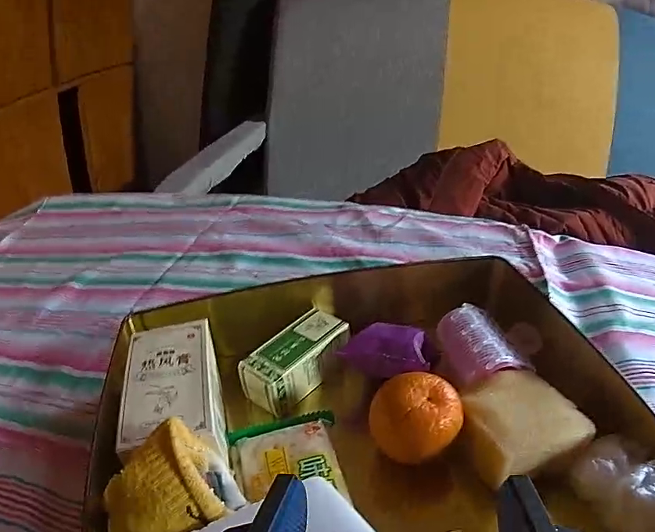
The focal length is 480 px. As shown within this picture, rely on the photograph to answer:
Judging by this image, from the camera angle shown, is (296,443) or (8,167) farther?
(8,167)

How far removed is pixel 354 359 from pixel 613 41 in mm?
1003

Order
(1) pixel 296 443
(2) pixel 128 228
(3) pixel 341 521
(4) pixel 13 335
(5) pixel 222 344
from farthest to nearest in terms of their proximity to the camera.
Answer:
1. (2) pixel 128 228
2. (4) pixel 13 335
3. (5) pixel 222 344
4. (1) pixel 296 443
5. (3) pixel 341 521

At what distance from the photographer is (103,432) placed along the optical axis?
214mm

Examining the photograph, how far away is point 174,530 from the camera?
168mm

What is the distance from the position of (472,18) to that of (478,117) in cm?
23.0

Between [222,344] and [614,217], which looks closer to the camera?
[222,344]

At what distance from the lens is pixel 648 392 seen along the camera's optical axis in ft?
0.920

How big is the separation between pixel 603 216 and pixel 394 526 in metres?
0.542

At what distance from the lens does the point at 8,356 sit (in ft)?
1.169

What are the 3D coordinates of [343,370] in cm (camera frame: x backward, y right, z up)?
(-31.6, 1.1, -7.0)

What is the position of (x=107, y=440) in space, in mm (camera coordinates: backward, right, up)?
(-212, -113, -81)

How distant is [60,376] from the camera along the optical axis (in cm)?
33.0

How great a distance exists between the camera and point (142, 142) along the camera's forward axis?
1430mm

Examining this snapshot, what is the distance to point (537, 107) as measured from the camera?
92.5 centimetres

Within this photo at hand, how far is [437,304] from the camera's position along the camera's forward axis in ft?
1.153

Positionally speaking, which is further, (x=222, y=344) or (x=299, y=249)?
(x=299, y=249)

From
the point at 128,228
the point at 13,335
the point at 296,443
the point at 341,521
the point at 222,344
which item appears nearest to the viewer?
the point at 341,521

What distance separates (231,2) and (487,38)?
0.611m

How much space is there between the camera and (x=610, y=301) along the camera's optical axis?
382 millimetres

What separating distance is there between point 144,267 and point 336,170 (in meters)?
0.666

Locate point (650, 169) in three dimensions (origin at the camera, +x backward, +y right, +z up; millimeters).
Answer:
(-896, 707, 253)

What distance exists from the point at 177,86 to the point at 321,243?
110.4cm
